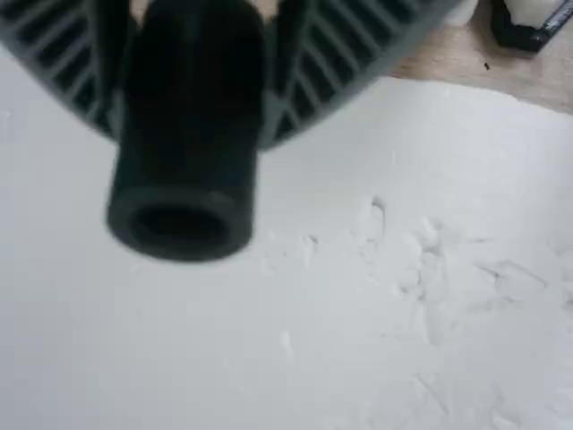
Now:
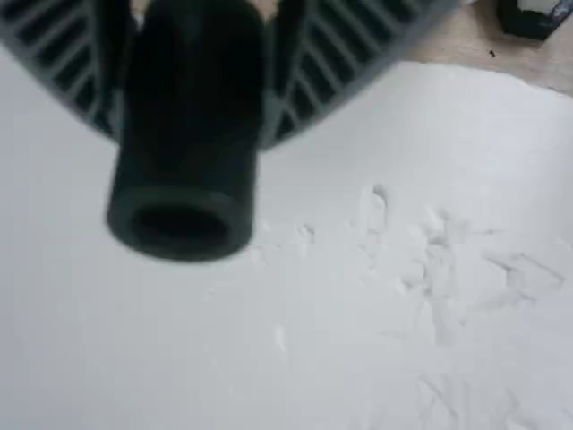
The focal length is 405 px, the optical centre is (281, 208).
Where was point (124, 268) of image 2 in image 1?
[132, 266]
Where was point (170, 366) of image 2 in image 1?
[175, 360]
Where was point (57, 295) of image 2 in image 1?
[69, 292]
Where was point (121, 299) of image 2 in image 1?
[129, 296]
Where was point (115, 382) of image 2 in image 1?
[122, 377]
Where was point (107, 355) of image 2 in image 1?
[116, 350]
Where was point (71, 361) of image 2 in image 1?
[81, 356]
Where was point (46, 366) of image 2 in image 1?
[56, 362]
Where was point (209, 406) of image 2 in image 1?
[211, 398]
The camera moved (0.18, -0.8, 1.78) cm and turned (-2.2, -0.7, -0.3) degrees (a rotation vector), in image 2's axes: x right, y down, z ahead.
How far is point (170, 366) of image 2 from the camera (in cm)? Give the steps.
In image 1: (175, 360)
Lens distortion: small
Without the rotation = (175, 360) rotated by (2.2, 0.7, 0.3) degrees = (181, 342)
Parallax in y = 342 - 366 = -24 px
Pixels from centre = 342 - 208 = 134 px
Depth = (focal length * move down - pixels from centre * move ahead) / parallax = (405 * (-0.8) - 134 * 1.78) / (-24) = (-324 - 238.52) / (-24) = -562.52 / (-24) = 23.4 cm
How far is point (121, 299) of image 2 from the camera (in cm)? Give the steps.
In image 1: (129, 296)
Lens distortion: small
Without the rotation = (129, 296) rotated by (2.2, 0.7, 0.3) degrees = (135, 279)
Parallax in y = 279 - 299 = -20 px
Pixels from centre = 279 - 208 = 71 px
Depth = (focal length * move down - pixels from centre * move ahead) / parallax = (405 * (-0.8) - 71 * 1.78) / (-20) = (-324 - 126.38) / (-20) = -450.38 / (-20) = 22.5 cm
